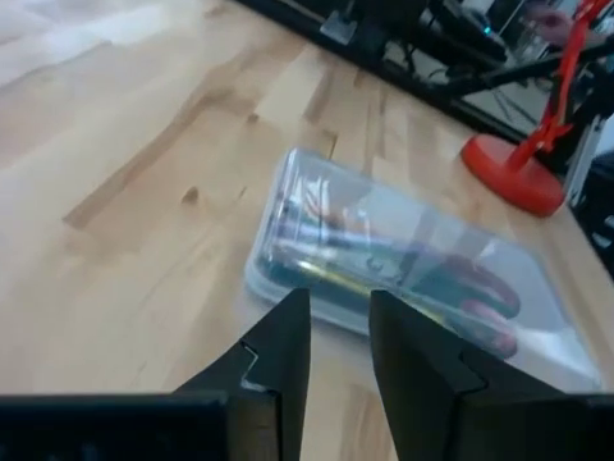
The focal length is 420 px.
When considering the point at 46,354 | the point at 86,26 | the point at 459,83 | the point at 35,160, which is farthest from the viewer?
the point at 459,83

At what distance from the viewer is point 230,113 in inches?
15.29

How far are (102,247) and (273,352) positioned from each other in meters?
0.187

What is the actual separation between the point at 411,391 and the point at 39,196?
235mm

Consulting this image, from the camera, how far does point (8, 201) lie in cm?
21.9

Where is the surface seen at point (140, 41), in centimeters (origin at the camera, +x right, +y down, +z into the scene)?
(-16.8, -19.0, 41.4)

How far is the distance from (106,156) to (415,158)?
0.350 meters

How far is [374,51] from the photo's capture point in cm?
68.2

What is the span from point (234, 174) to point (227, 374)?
0.891ft

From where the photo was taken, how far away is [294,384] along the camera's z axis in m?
0.073

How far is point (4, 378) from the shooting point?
161 millimetres

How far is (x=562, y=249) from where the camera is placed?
49.5 cm

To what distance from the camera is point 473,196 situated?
1.622 feet

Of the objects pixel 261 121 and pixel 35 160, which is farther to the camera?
pixel 261 121

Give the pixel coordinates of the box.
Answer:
[403, 277]

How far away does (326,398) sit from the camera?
21.6 cm

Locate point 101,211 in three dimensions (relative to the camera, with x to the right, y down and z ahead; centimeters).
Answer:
(-12.1, -1.1, 24.1)

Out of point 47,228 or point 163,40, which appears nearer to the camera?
point 47,228
